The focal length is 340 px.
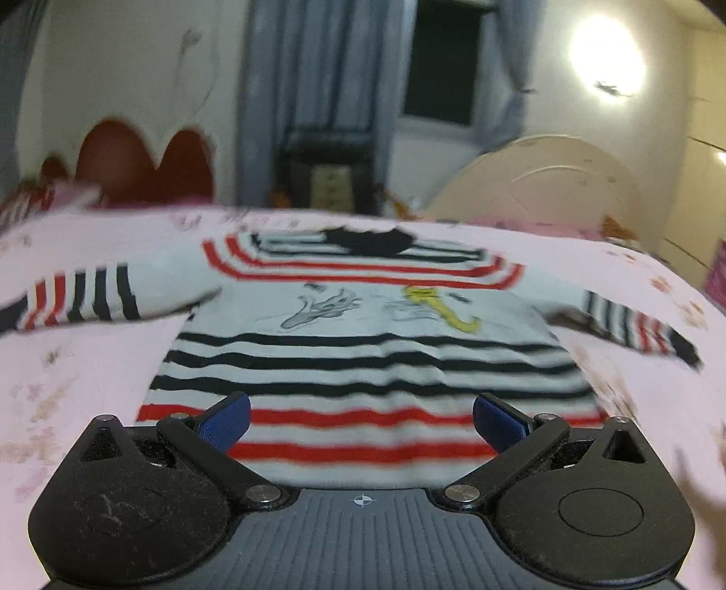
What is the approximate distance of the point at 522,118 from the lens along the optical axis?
1523mm

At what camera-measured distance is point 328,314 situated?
0.370 metres

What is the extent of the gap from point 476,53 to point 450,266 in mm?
1785

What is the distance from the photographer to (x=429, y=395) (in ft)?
0.919

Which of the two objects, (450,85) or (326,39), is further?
(450,85)

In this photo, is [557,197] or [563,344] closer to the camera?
[563,344]

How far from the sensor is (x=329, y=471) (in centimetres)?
21.3

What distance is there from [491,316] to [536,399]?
0.467 feet

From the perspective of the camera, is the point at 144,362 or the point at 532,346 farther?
the point at 532,346

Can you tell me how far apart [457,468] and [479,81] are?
206.7 cm

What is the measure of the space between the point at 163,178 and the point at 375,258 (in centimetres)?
163.9

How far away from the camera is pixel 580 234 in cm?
183.7

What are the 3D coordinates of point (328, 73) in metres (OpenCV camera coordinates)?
(-0.168, -1.180, 1.349)

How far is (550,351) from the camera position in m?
0.353

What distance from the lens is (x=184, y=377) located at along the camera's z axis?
26.6 cm

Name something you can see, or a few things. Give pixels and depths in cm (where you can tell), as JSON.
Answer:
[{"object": "dark window", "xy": [445, 59]}, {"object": "red heart-shaped cushion", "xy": [145, 164], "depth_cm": 145.6}, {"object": "small white sweater", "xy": [363, 327], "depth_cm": 35.7}, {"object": "pink floral bedsheet", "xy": [91, 372], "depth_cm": 24.7}, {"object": "cream rounded headboard", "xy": [545, 182], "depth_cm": 175.7}]

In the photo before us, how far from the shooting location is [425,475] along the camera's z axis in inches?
8.41

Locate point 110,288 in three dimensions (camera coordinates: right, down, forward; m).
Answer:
(-0.342, -0.036, 0.366)
